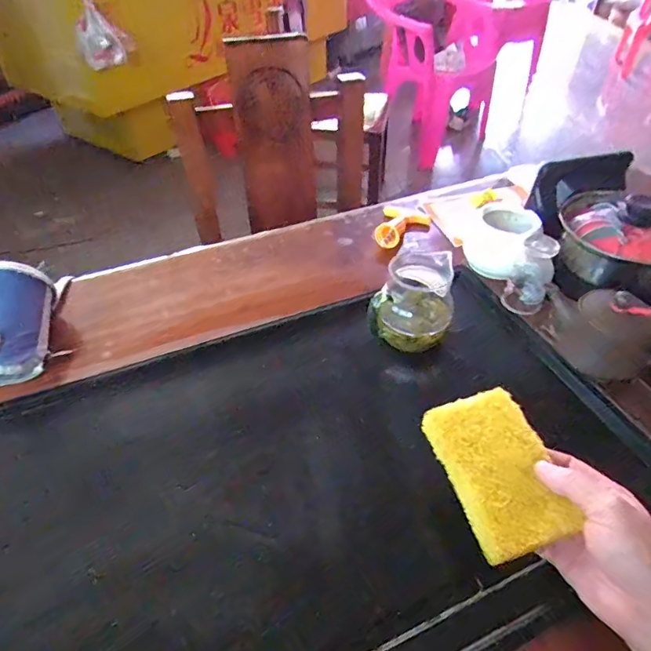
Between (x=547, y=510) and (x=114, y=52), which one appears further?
(x=114, y=52)

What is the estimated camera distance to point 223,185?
1111mm

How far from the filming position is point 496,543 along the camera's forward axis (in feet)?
1.12

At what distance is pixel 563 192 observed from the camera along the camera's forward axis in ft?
2.18

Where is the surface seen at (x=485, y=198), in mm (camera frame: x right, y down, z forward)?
(264, -210, 786)

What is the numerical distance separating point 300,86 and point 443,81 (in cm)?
175.4

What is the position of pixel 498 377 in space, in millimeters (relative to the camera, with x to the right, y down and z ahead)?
(230, 69, 632)

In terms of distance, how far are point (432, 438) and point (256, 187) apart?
36.74 inches

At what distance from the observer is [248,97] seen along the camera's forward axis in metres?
1.04

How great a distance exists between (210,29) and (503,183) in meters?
2.26

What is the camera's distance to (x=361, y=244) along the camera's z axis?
0.72 m

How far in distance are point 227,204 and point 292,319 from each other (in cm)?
66.0

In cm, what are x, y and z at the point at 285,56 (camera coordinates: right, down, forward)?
(-8.4, -56.0, 98.8)

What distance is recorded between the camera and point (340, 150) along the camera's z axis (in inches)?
47.13

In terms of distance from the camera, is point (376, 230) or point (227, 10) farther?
point (227, 10)

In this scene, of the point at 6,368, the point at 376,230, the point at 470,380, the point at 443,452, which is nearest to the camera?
the point at 443,452

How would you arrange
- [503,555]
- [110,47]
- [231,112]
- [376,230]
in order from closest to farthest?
[503,555], [376,230], [231,112], [110,47]

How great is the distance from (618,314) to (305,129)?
2.651ft

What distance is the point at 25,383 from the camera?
53.0 centimetres

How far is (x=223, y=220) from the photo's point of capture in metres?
1.16

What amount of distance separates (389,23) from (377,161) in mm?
843

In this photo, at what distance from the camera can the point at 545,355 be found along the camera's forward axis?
0.56 metres
